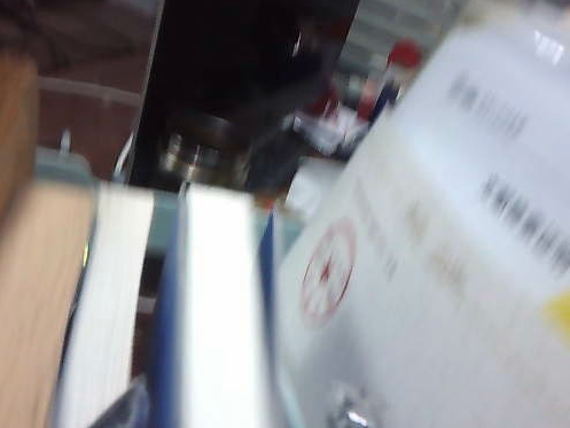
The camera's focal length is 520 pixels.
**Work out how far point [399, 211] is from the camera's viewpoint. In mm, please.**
200 mm

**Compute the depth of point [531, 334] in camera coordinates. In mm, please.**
143 mm

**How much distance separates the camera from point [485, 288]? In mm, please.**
158 mm

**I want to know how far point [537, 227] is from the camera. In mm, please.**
156 mm

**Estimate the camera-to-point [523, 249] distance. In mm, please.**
156 mm

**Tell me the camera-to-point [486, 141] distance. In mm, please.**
185 mm

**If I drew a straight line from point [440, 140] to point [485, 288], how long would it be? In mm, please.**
68 mm

